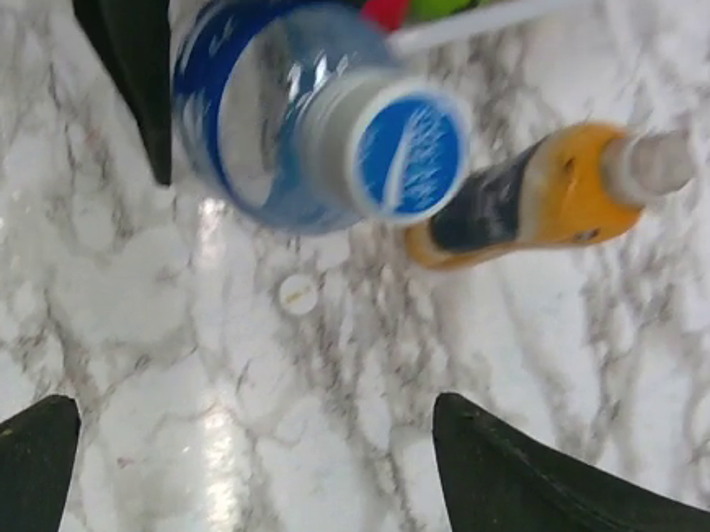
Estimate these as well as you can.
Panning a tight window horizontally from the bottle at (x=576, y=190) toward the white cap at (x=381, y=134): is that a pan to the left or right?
left
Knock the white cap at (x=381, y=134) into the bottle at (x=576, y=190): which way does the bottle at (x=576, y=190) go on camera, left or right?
right
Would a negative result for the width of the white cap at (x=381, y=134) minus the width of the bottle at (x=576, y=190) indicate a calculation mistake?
no
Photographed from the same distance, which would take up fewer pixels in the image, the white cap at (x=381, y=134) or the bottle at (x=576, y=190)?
the white cap
